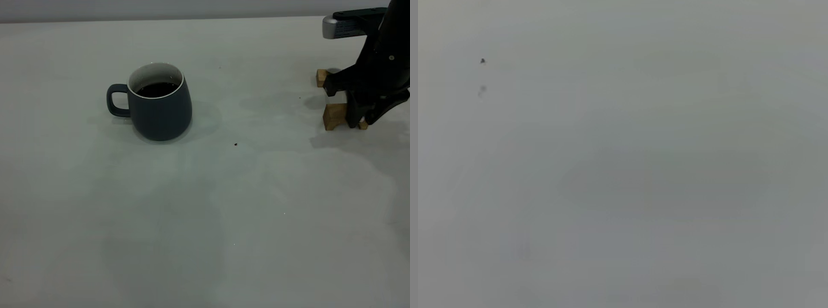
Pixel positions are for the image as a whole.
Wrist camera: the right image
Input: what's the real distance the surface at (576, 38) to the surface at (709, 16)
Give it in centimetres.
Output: Looks like 8.9 cm.
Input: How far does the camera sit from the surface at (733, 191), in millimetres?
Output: It's 500 mm away.
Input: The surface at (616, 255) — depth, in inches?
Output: Maybe 19.3 in.
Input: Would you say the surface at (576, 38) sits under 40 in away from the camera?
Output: Yes
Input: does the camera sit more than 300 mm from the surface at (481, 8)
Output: Yes
